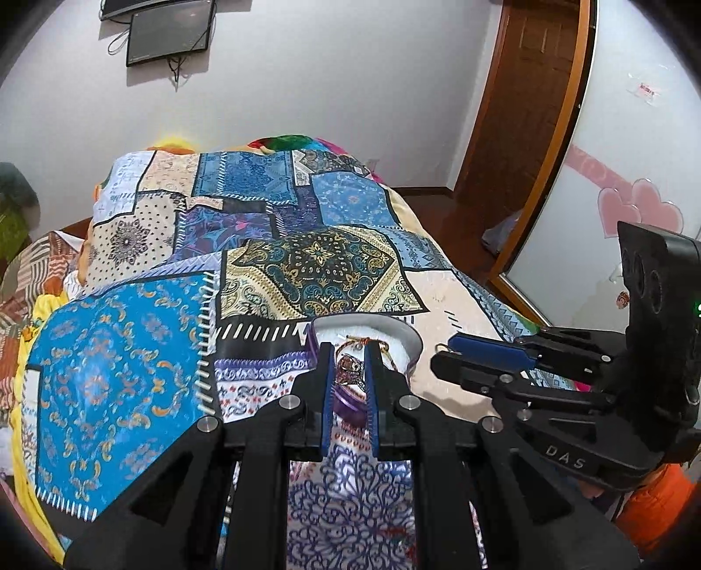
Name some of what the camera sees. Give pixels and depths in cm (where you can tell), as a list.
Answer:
- dark ornate ring (348, 368)
- mirrored wardrobe (613, 176)
- wooden door (525, 101): 122.4 cm

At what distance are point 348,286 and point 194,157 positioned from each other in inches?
23.09

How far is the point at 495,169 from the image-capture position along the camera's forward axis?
5.375ft

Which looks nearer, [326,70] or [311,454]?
[311,454]

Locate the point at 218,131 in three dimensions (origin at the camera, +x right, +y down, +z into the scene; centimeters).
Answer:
(-66.1, -75.6, 107.3)

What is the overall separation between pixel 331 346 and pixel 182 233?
18.70 inches

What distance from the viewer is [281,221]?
17.64 inches

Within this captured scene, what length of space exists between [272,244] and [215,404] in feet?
0.60

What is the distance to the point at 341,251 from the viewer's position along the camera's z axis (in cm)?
33.9

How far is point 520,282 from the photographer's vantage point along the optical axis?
3.780ft

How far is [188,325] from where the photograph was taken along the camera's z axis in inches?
8.69

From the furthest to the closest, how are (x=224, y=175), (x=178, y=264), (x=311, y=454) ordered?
(x=224, y=175) > (x=178, y=264) > (x=311, y=454)

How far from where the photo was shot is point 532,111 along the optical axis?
1.21m

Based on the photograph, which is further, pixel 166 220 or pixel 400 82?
pixel 400 82

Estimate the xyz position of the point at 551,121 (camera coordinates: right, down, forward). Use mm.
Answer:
(1270, -1020, 1108)

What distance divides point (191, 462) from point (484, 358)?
151 mm

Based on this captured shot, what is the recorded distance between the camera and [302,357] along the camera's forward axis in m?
0.23

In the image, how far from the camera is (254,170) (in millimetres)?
624
